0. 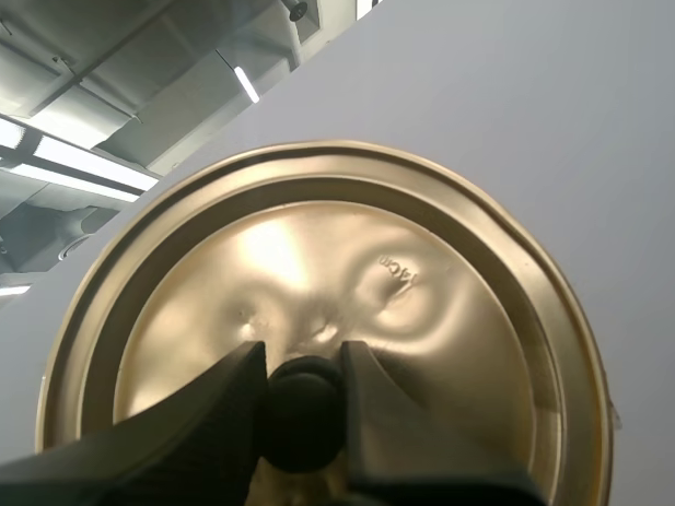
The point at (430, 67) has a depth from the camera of 0.31 m.
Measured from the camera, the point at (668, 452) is 0.26 m away.
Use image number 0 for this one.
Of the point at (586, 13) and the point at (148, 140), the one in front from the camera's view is the point at (586, 13).
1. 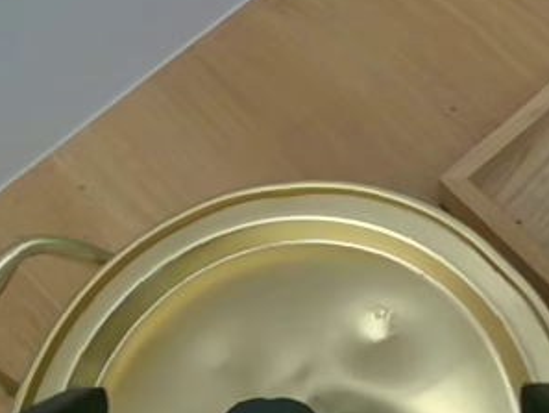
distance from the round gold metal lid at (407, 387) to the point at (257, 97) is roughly 0.18 m
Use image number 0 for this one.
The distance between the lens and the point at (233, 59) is 1.64 m.
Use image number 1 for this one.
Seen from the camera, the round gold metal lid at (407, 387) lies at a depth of 0.20 m.
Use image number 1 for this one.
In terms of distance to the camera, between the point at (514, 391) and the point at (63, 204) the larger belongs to the point at (63, 204).
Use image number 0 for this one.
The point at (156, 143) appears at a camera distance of 1.69 m.
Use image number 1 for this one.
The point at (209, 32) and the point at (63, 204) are 0.11 m apart.
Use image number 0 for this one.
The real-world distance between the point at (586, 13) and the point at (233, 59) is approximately 1.56 m.
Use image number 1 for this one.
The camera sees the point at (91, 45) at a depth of 0.33 m.
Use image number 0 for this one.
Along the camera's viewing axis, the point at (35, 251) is 1.61 m out.
